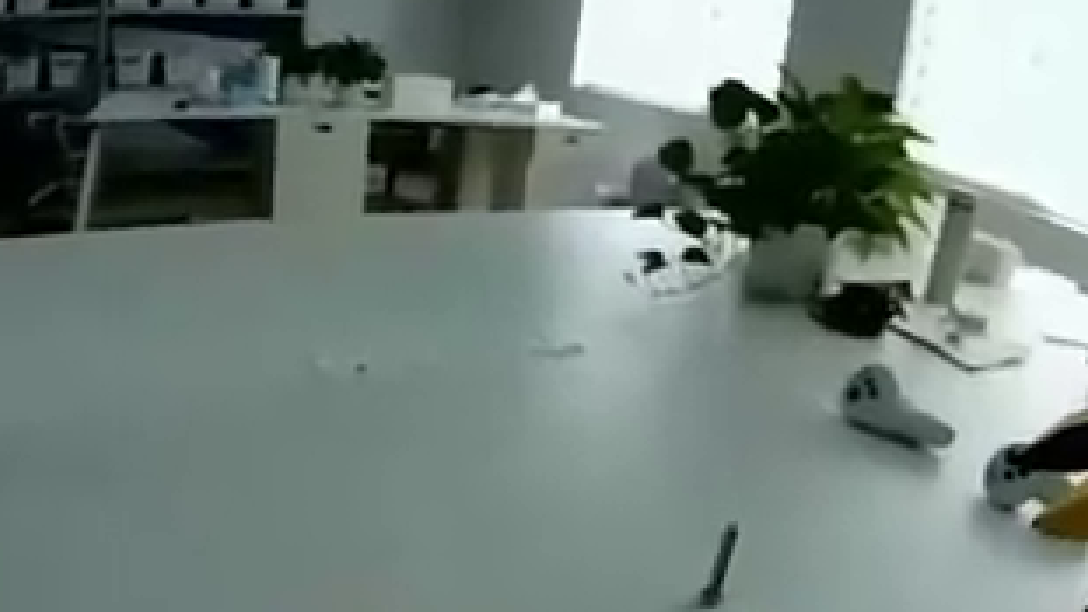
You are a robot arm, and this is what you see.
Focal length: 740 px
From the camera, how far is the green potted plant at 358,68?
3363 mm
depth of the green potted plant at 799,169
1006 mm
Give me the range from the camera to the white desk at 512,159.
3618 mm
